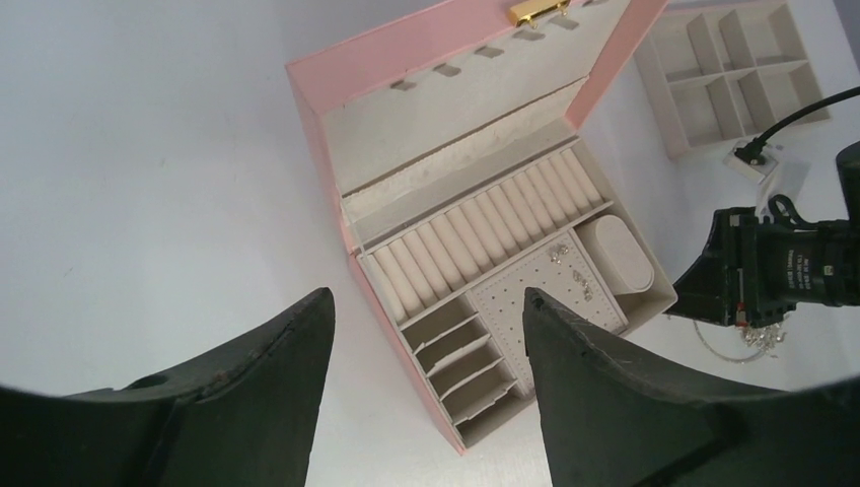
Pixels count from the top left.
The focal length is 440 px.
To grasp the box at <446, 103>, the jaws have to slide right.
Measured from the camera, the box at <446, 103> is 25cm away.
